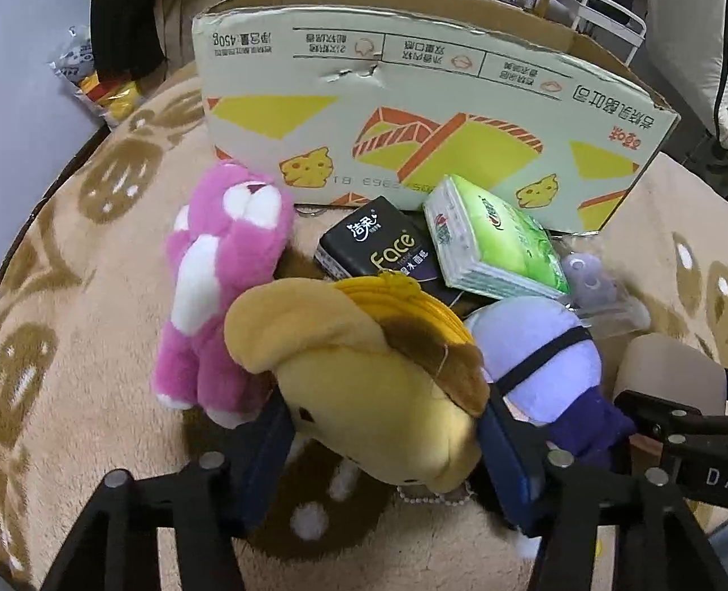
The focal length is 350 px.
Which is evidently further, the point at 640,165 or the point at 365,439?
the point at 640,165

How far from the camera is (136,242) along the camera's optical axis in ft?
0.623

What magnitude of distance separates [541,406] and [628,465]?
0.167 feet

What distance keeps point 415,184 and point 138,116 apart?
0.316 m

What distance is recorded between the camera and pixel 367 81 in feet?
0.415

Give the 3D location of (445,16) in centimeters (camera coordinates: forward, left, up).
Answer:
(19.5, -5.7, 21.2)

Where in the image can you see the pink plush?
[216,295]

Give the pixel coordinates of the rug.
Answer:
(80, 329)

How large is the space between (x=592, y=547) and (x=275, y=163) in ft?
0.632

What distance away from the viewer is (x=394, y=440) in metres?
0.099

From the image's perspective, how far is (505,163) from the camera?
160mm

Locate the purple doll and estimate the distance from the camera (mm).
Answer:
[546, 369], 116 mm

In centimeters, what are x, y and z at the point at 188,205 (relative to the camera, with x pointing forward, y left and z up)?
(14.8, 8.4, 4.3)

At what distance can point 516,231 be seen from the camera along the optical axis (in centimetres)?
15.3

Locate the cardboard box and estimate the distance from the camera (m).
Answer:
(424,120), 0.142 m

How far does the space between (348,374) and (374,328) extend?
0.59 inches

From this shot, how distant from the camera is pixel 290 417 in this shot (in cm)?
10.5

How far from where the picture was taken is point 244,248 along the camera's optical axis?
0.415ft

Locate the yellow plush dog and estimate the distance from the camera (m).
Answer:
(368, 385), 0.097 m

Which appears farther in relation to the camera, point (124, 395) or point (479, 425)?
point (124, 395)

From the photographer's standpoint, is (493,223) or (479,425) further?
(493,223)

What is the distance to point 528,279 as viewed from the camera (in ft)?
0.479
